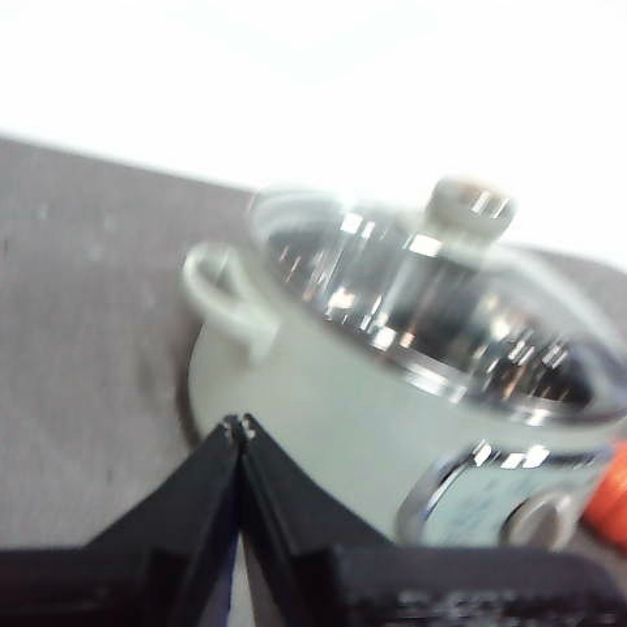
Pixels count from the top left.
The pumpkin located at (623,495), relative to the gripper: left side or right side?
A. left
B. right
B
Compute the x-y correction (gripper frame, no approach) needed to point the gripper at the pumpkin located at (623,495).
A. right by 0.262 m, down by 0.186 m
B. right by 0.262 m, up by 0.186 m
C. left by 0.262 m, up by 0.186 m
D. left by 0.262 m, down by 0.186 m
A
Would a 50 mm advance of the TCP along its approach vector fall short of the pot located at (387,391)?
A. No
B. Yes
B
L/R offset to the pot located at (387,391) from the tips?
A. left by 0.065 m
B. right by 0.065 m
B
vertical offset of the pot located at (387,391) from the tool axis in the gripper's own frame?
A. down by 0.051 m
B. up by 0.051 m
A
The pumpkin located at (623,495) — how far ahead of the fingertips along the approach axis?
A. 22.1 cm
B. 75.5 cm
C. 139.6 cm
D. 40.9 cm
A
